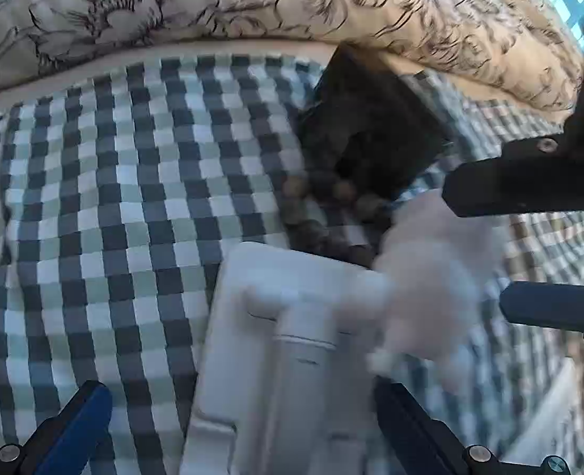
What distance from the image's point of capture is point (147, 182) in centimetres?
12.5

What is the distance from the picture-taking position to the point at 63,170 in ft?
0.383

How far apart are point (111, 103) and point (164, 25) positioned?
0.209 feet

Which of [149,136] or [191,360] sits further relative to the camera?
[149,136]

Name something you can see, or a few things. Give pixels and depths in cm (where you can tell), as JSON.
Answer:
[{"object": "blurred white figurine", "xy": [430, 290], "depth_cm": 9.3}, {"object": "white folding stand", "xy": [283, 384], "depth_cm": 9.2}, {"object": "flower-printed quilt", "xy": [150, 0]}]

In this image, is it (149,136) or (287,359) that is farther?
(149,136)

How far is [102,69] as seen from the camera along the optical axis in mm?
148

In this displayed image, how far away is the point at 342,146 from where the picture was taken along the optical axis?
144 millimetres

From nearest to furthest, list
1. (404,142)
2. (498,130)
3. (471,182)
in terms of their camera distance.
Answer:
(471,182) → (404,142) → (498,130)

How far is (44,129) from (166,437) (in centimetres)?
15.4

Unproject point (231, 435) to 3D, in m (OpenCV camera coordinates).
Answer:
(-0.018, 0.062, 0.088)

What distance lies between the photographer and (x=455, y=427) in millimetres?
116

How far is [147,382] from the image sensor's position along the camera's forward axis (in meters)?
0.094

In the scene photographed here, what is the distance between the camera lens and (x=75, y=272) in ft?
0.332

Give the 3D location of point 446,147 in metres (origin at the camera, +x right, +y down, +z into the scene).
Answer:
(0.065, -0.039, 0.123)

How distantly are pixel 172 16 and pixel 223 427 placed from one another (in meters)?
0.208

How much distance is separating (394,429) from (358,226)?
0.282 feet

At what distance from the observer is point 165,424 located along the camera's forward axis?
8.9 centimetres
